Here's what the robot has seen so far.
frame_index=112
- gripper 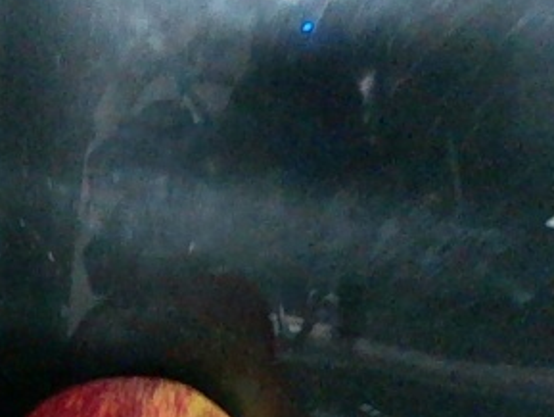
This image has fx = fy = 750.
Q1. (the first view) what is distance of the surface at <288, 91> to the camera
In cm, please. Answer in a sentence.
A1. The surface at <288, 91> sits 16.5 cm from the camera.

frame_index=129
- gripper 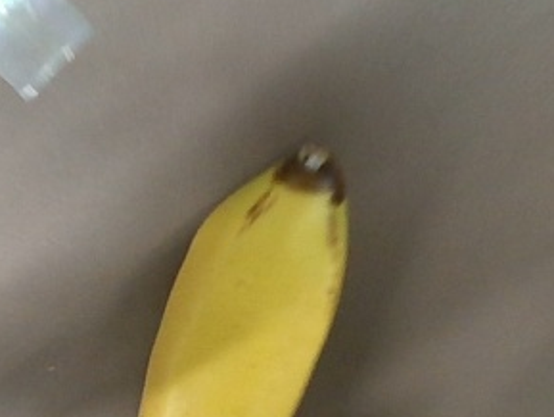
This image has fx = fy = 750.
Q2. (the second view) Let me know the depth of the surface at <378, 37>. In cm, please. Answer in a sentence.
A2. The surface at <378, 37> has a depth from the camera of 17.9 cm.

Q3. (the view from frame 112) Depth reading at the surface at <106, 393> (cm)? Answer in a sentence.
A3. The estimated depth of the surface at <106, 393> from the camera is 17.4 cm.

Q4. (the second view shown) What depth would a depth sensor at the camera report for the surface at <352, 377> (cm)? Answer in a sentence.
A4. The camera is separated from the surface at <352, 377> by 20.5 cm.

